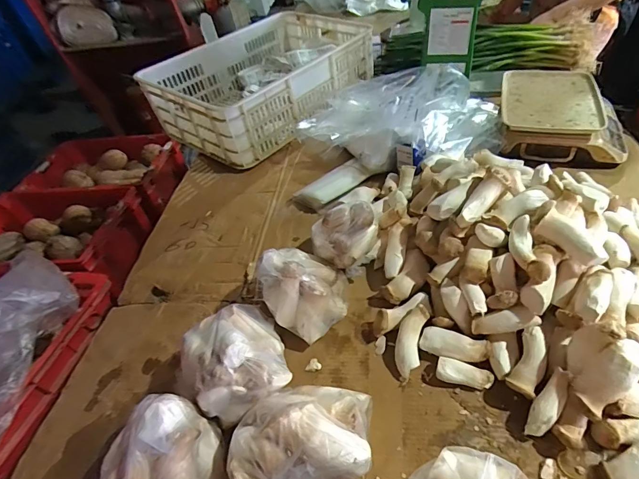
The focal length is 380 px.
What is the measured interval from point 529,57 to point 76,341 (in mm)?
1453

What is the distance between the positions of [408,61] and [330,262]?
0.876 meters

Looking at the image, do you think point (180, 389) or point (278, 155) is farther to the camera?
point (278, 155)

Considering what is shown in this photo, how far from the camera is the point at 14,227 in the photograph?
5.535 feet

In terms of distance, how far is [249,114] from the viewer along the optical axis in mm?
897

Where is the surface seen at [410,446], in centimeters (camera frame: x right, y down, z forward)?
(12.0, 27.1, 48.7)

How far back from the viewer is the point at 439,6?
0.937 meters

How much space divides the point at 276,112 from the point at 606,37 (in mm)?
1231

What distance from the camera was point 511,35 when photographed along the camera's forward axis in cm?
110.9

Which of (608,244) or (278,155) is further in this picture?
(278,155)

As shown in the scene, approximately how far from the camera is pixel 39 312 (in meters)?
0.753

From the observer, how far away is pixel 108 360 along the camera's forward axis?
656 mm

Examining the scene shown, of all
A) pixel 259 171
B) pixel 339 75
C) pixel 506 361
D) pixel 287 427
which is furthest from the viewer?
pixel 339 75

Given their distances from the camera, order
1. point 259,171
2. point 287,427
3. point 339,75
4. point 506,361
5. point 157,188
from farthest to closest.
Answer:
point 157,188
point 339,75
point 259,171
point 506,361
point 287,427

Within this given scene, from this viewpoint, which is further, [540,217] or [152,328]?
[152,328]

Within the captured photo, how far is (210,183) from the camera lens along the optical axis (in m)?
0.971

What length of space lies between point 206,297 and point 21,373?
33.8cm

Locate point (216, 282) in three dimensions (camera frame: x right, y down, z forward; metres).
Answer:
(-0.191, 0.081, 0.741)

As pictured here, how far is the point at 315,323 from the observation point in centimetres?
59.3

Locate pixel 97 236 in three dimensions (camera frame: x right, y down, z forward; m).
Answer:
(-0.783, -0.012, 1.450)

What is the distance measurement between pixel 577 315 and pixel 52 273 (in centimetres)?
93.5

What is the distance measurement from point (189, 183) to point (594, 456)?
91.8 cm

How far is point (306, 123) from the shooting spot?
3.188 ft
